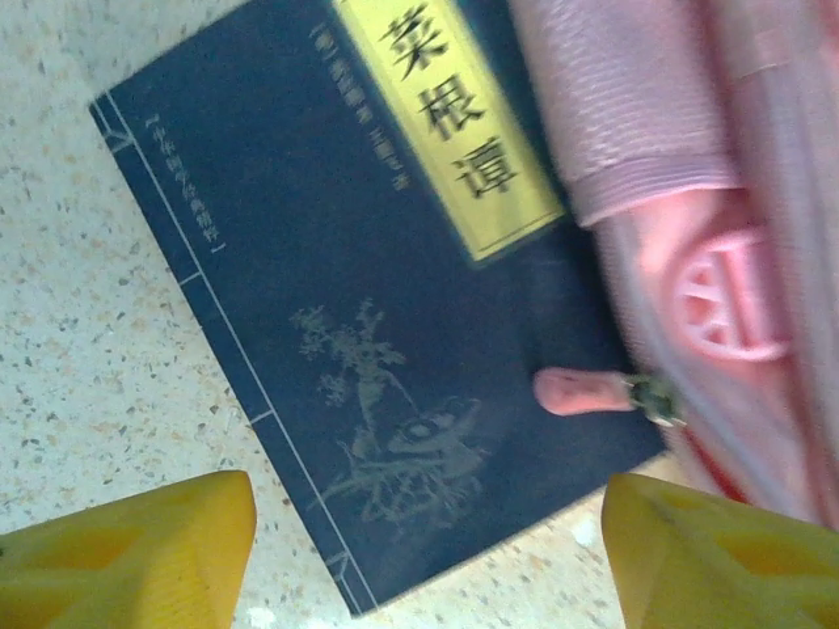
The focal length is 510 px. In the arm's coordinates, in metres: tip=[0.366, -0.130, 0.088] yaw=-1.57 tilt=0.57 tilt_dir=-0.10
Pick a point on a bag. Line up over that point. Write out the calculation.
Bag: at (691, 114)
Where the gripper would land: (414, 446)
Error right in the picture: about 0.070 m
Error up in the picture: about 0.088 m
Picture right, in the arm's axes = (cos(yaw), sin(yaw)) = (cos(-1.57), sin(-1.57)) = (0.001, -1.000)
Picture up, in the arm's axes = (-sin(yaw), cos(yaw)) = (1.000, 0.001)
Move = error right * picture right + error up * picture up = 0.070 * (0.001, -1.000) + 0.088 * (1.000, 0.001) = (0.088, -0.070) m
Goal = tip + move = (0.366, -0.130) + (0.088, -0.070) = (0.454, -0.200) m
Length of the move = sqrt(0.088^2 + (-0.070)^2) = 0.112 m
Lined up before the move (within 0.02 m)? 0.112 >= 0.02, so no
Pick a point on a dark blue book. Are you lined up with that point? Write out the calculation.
Dark blue book: at (333, 163)
Where the gripper would land: (414, 446)
Error right in the picture: about -0.025 m
Error up in the picture: about 0.087 m
Picture right, in the arm's axes = (cos(yaw), sin(yaw)) = (cos(-1.57), sin(-1.57)) = (0.001, -1.000)
Picture up, in the arm's axes = (-sin(yaw), cos(yaw)) = (1.000, 0.001)
Move = error right * picture right + error up * picture up = -0.025 * (0.001, -1.000) + 0.087 * (1.000, 0.001) = (0.087, 0.025) m
Goal = tip + move = (0.366, -0.130) + (0.087, 0.025) = (0.453, -0.105) m
Length of the move = sqrt(0.087^2 + 0.025^2) = 0.091 m
Lined up (within 0.02 m)? 0.091 >= 0.02, so no
